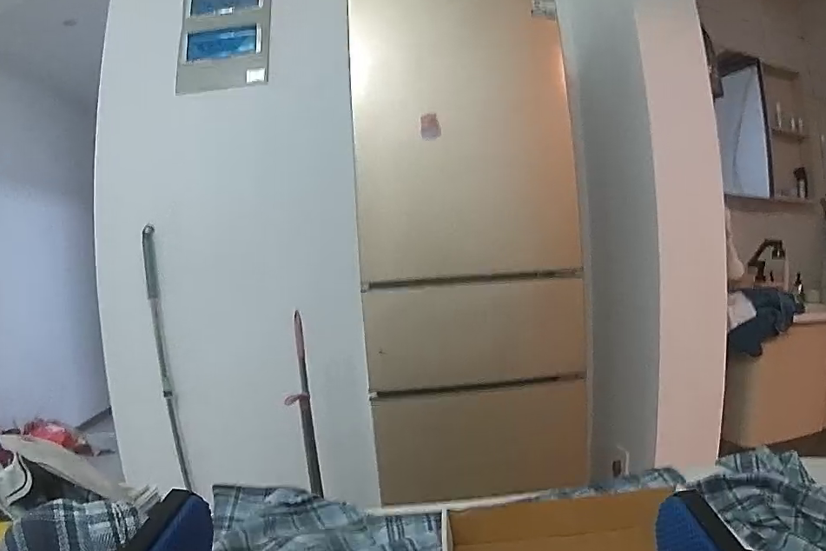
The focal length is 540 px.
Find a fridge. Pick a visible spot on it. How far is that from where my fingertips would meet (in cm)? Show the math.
Where the fingertips would meet: at (434, 476), depth ≈ 13.1 cm
Fridge: at (472, 279), depth ≈ 120.7 cm
Ahead = object depth - fingertip depth = 120.7 - 13.1 = 107.6 cm
Right of the fingertips ≈ 8.2 cm
Down from the fingertips ≈ -16.7 cm
Distance = √(ahead² + right² + down²) = √(107.6² + 8.2² + (-16.7)²) = 109.2 cm
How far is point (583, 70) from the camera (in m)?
1.636
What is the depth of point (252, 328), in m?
1.655
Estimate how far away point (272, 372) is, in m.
1.680
